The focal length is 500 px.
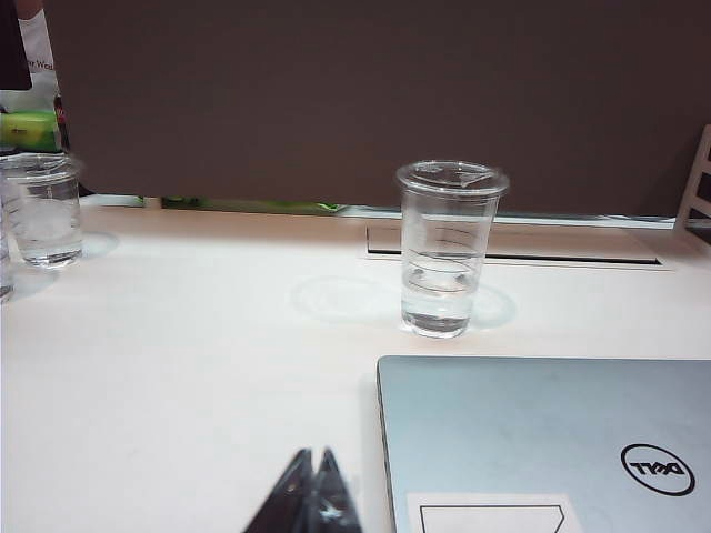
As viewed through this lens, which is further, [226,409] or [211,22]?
[211,22]

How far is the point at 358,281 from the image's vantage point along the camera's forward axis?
0.556 meters

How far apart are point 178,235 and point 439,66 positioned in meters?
0.398

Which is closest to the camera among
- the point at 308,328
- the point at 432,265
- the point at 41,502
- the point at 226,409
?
the point at 41,502

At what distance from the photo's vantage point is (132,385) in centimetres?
37.8

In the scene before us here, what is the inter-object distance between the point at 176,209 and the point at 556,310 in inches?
21.19

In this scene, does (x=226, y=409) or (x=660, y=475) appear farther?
(x=226, y=409)

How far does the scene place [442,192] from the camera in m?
0.391

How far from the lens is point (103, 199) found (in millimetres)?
762

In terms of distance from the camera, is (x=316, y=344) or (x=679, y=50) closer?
(x=316, y=344)

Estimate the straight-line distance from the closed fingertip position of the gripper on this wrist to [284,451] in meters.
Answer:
0.249

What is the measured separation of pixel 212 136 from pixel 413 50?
0.952 feet

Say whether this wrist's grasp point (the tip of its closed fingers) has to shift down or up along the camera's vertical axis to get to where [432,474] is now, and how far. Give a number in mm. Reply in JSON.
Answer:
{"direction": "down", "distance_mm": 81}

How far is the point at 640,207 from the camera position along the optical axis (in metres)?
0.730

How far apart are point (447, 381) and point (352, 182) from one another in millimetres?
414

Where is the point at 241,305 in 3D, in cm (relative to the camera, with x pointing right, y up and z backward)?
(-12.1, -3.7, -49.3)

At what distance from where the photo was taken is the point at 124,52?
64.4 centimetres

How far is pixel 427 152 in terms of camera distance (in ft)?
2.291

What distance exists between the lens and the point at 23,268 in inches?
21.38

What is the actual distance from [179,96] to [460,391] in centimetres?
54.0

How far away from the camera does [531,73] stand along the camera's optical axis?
0.648 m

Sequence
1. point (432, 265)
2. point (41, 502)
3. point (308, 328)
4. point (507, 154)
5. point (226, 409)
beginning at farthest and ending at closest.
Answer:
point (507, 154), point (308, 328), point (432, 265), point (226, 409), point (41, 502)

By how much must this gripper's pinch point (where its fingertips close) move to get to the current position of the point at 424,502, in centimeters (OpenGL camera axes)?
(4.1, -8.8, -17.7)

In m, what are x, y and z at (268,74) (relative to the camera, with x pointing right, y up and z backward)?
(-0.125, 0.249, -0.653)

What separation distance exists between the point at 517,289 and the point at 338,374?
0.253m

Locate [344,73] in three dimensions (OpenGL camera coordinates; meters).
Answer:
(-0.026, 0.250, -0.651)

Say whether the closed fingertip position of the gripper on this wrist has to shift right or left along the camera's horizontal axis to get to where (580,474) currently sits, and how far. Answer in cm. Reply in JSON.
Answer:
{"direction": "right", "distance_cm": 13.5}
